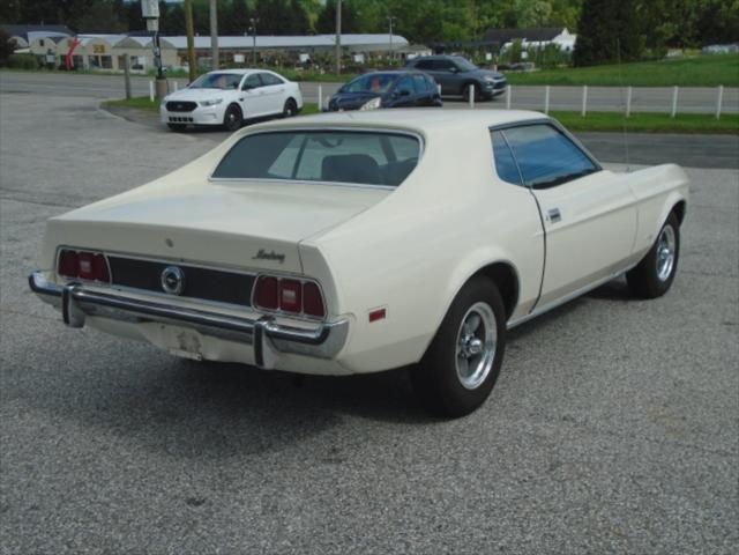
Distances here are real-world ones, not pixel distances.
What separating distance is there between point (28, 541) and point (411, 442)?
1.70 m

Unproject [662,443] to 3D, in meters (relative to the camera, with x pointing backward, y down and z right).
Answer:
(-4.07, 0.77, 1.36)

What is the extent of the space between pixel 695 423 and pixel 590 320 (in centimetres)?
182

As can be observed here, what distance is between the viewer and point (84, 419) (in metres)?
4.43

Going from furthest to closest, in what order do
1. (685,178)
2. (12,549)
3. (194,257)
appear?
(685,178) → (194,257) → (12,549)

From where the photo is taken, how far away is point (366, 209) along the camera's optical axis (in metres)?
3.98

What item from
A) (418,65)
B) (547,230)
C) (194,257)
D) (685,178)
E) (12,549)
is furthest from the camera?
(418,65)

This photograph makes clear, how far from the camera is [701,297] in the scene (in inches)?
261

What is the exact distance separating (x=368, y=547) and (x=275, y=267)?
1177 millimetres

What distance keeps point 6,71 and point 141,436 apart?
67.0 meters

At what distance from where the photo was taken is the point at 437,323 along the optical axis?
157 inches

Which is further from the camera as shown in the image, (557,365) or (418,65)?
(418,65)

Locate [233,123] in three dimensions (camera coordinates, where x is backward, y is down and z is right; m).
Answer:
(-22.09, -3.89, -3.42)

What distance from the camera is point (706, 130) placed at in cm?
2027

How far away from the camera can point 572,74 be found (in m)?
47.5

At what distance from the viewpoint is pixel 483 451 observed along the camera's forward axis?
398 cm

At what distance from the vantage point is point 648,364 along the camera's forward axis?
5.14 m

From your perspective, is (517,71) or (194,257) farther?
(517,71)

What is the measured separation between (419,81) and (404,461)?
64.3ft

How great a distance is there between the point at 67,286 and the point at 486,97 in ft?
90.9

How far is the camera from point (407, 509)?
346cm

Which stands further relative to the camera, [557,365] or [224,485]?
[557,365]

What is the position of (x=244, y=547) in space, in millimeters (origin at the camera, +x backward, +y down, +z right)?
(-3197, 985, -458)
